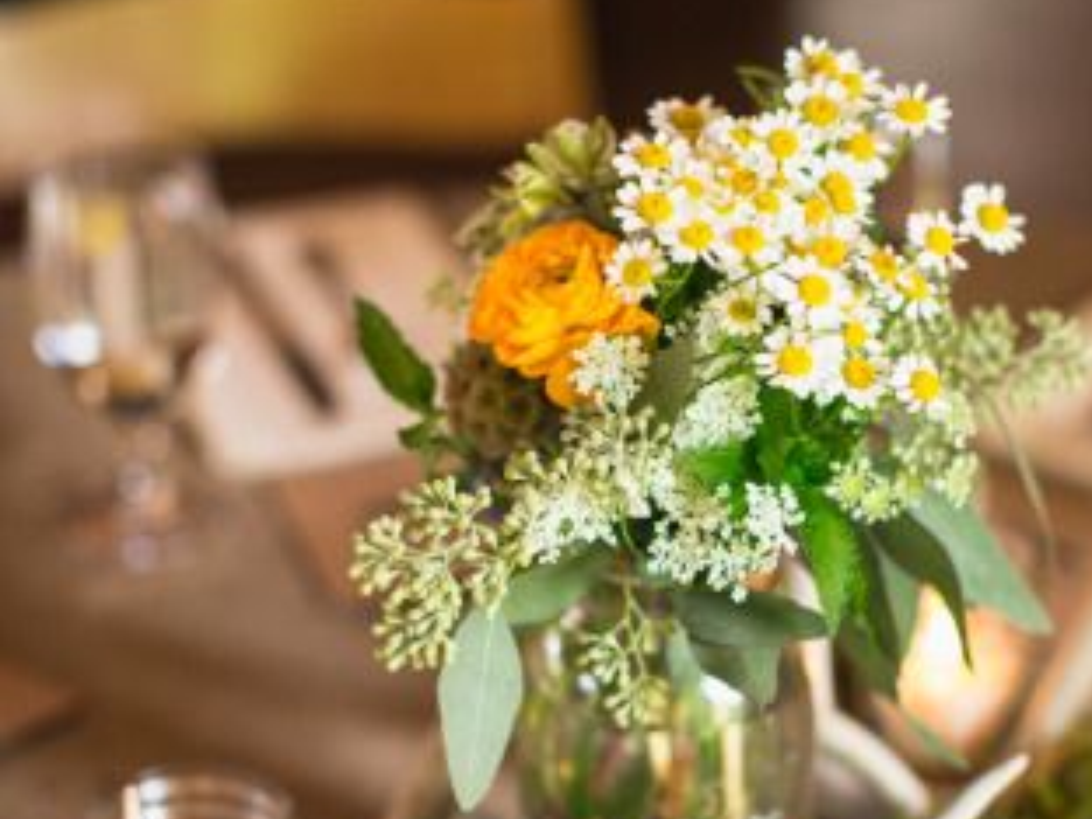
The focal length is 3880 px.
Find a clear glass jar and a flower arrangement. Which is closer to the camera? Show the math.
Clear glass jar: pixel (673, 785), depth ≈ 124.2 cm
Flower arrangement: pixel (705, 404), depth ≈ 110.2 cm
Comparison: 110.2 < 124.2
Answer: flower arrangement
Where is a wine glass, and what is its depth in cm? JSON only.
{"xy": [127, 323], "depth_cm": 163.8}
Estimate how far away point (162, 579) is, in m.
1.613
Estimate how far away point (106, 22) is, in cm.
220.9
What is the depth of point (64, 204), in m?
1.633
